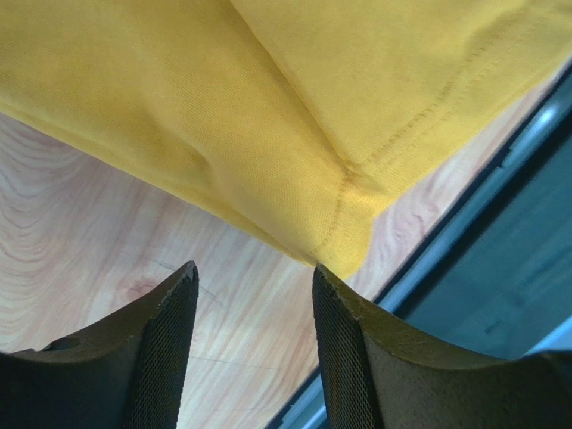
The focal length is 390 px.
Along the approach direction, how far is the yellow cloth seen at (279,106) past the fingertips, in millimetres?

about 25 millimetres

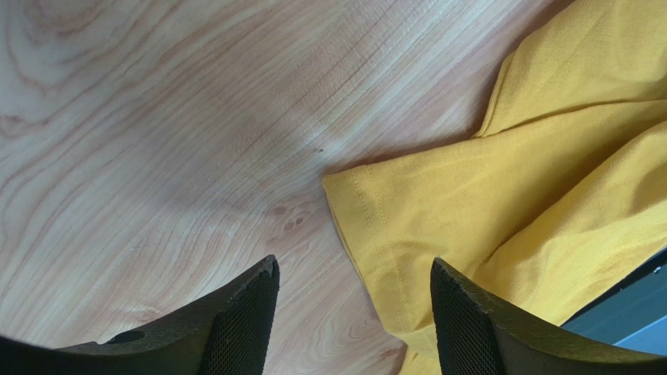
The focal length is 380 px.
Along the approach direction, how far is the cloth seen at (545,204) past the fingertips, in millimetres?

about 56 millimetres

